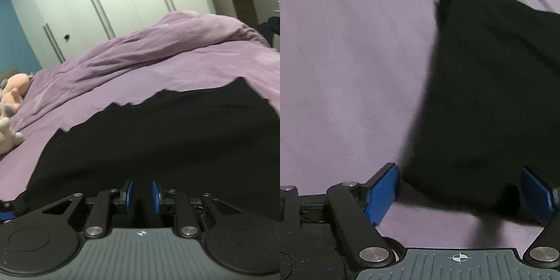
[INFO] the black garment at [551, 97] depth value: 22.9 centimeters
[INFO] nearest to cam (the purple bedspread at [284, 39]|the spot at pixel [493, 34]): the purple bedspread at [284, 39]
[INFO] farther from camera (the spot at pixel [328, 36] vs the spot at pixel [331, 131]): the spot at pixel [328, 36]
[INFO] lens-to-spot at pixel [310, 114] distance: 16.1 centimeters
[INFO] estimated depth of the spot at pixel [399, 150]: 17.0 centimeters
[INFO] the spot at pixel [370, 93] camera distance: 18.2 centimeters
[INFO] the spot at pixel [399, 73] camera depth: 19.8 centimeters
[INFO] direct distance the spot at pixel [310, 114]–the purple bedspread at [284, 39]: 6.4 centimeters
